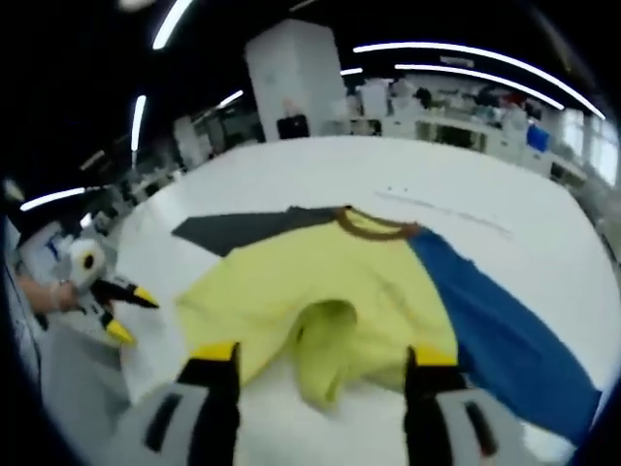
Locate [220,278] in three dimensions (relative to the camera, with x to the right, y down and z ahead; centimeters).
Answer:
(-14.6, 3.9, 27.4)

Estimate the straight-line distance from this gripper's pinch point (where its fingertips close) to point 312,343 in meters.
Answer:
0.06

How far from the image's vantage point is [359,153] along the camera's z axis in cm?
66.4

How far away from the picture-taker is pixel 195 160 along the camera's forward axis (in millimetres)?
4509

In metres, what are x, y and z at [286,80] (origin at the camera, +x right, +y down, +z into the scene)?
(-0.431, -2.245, 1.933)

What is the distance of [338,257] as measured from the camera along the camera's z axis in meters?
0.27

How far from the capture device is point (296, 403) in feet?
0.47

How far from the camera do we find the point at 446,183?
40.5cm

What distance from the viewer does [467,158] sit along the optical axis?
0.55 metres

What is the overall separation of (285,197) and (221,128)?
5.72 m

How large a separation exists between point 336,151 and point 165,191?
1.13m

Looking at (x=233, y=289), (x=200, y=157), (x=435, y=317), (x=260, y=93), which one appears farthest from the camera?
(x=200, y=157)

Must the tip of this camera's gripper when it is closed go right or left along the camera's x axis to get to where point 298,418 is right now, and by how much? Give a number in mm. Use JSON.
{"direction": "left", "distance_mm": 30}

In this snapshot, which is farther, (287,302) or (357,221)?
(357,221)

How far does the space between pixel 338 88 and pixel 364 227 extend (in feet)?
10.50

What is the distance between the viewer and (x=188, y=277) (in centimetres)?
30.4

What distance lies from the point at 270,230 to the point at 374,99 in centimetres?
227.2

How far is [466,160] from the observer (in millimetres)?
532

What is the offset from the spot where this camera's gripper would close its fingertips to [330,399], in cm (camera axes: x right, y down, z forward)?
(-0.3, 6.5, 0.7)

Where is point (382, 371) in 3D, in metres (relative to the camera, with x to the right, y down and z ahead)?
(0.052, 0.099, 0.142)

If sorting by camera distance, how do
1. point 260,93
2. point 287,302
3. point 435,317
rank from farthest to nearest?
point 260,93
point 287,302
point 435,317

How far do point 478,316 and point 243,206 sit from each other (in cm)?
51.6

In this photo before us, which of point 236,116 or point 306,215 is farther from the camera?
point 236,116

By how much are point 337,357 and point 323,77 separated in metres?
3.20

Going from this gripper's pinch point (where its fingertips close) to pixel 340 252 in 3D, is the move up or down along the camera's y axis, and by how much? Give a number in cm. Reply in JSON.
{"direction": "up", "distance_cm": 5.4}

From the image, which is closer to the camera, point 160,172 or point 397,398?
point 397,398

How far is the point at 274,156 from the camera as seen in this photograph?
865mm
